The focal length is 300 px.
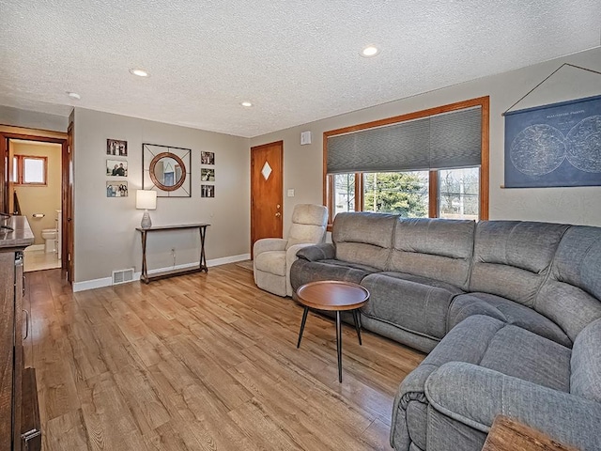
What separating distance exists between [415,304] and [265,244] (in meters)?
2.36

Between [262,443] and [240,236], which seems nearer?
[262,443]

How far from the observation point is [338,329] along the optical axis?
2160 mm

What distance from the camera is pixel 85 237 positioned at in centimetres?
412

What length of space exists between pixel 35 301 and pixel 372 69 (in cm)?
454

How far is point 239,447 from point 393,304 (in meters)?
1.52

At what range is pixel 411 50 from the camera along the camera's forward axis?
8.00 ft

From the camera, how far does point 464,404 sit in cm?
108

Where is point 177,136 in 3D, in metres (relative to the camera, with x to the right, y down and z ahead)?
(-2.00, -1.44, 4.93)

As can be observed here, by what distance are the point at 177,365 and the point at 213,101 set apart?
2.96 meters

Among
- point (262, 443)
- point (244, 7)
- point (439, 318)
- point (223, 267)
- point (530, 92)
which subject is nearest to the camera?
point (262, 443)

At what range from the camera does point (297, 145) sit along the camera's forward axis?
4.93 m

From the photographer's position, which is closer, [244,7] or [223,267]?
[244,7]

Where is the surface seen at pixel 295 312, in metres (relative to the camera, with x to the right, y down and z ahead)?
(-0.06, 0.95, 3.33)

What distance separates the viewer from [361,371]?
2.19 meters

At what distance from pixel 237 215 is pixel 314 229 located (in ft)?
7.20

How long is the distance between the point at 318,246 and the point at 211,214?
2587 mm

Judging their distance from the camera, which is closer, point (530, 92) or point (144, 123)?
point (530, 92)

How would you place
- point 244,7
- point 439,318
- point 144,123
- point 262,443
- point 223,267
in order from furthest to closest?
point 223,267 → point 144,123 → point 439,318 → point 244,7 → point 262,443

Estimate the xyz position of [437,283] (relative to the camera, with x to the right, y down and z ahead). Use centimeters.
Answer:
(119, 50, 266)

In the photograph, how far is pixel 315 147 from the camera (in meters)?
4.66

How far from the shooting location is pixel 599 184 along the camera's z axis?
2395 mm

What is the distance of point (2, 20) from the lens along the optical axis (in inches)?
79.8
